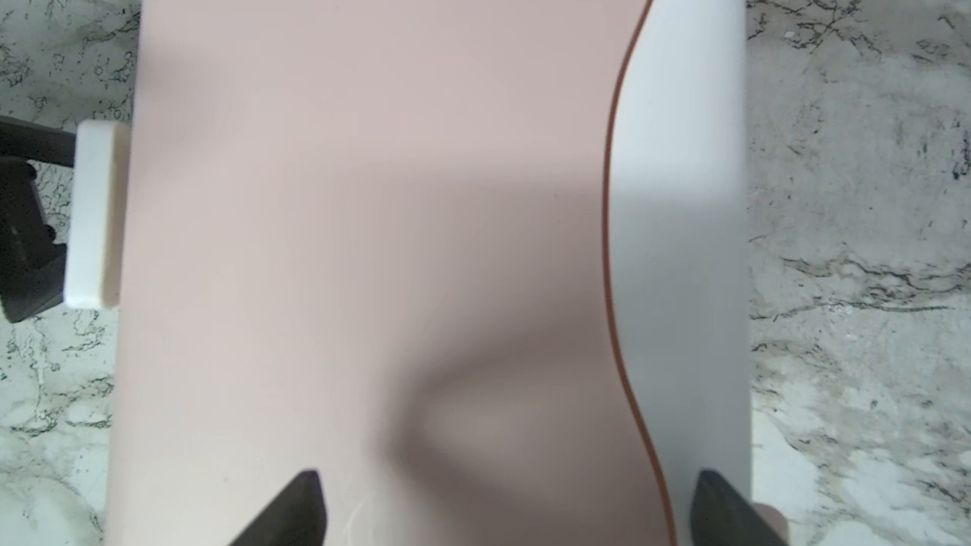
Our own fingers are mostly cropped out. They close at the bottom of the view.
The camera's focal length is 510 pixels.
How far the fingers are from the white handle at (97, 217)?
It measures 128 mm.
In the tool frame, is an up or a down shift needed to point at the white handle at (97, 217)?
It's up in the gripper's frame.
